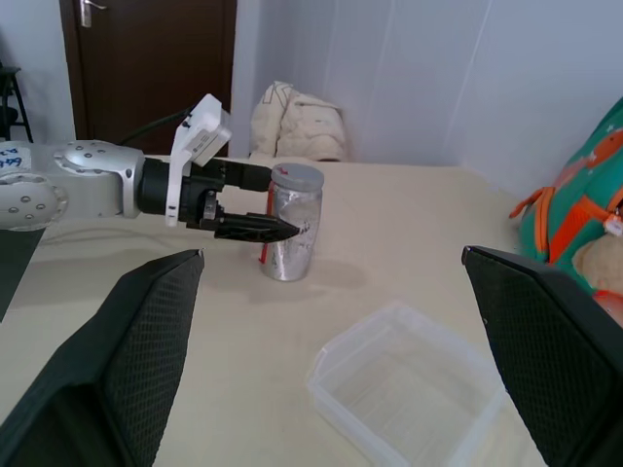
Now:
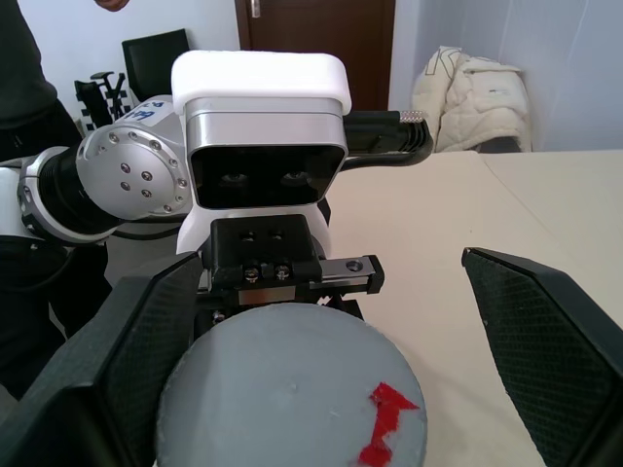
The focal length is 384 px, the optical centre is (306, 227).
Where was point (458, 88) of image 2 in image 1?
[291, 117]
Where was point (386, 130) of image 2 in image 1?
moved
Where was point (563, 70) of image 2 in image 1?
[367, 110]
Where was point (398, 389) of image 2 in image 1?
moved
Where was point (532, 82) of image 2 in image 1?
[347, 117]
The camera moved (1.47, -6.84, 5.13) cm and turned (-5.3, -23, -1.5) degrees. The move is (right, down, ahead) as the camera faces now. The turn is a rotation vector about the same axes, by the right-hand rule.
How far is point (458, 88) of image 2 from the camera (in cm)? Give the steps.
In image 1: (291, 117)
Lens distortion: small
With the camera's turn undone = (291, 117) rotated by (5.3, 23, 1.5) degrees = (458, 69)
Shift in y = 69 − 88 = -19 px
Pixels from centre = 69 − 227 = -158 px
Depth = (focal length × move down − pixels from centre × move ahead) / shift = (384 × (-6.84) − (-158) × 5.13) / (-19) = (-2626.56 − (-810.54)) / (-19) = -1816.02 / (-19) = 95.6 cm
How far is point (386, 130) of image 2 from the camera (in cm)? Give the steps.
In image 1: it moved, so can't triangulate
Depth ≈ 13.1 cm
